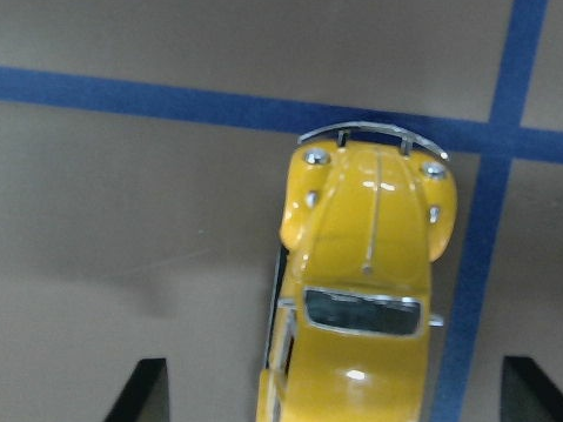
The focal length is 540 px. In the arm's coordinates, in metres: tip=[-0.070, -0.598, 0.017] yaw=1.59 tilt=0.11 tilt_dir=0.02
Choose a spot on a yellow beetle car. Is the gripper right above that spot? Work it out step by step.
Yellow beetle car: at (363, 325)
Where the gripper would land: (337, 369)
Offset right in the picture ≈ 0.005 m
Offset up in the picture ≈ 0.023 m
Picture right, in the arm's axes = (cos(yaw), sin(yaw)) = (cos(1.59), sin(1.59)) = (-0.019, 1.000)
Picture up, in the arm's axes = (-sin(yaw), cos(yaw)) = (-1.000, -0.019)
Move = offset right × picture right + offset up × picture up = 0.005 × (-0.019, 1.000) + 0.023 × (-1.000, -0.019) = (-0.023, 0.005) m
New position = tip + move = (-0.070, -0.598) + (-0.023, 0.005) = (-0.093, -0.593) m
Distance to move = √((-0.023)² + 0.005²) = 0.024 m
Lined up (within 0.02 m)? 0.024 ≥ 0.02, so no
